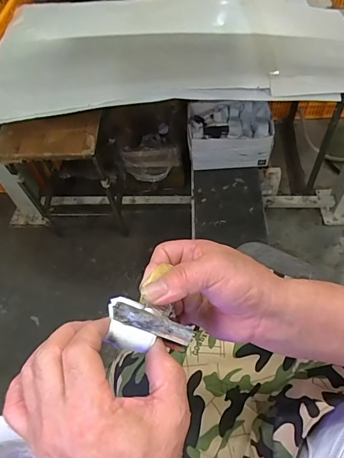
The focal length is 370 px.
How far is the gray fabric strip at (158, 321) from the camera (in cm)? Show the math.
Edge pixels: (112, 307), (193, 337)
Real size: about 6.7 cm
Size in the image = sqrt((193 - 112)^2 + (337 - 307)^2) = 86 px
Depth = focal length * real size / size in the image = 370 * 6.7 / 86 = 28.8 cm
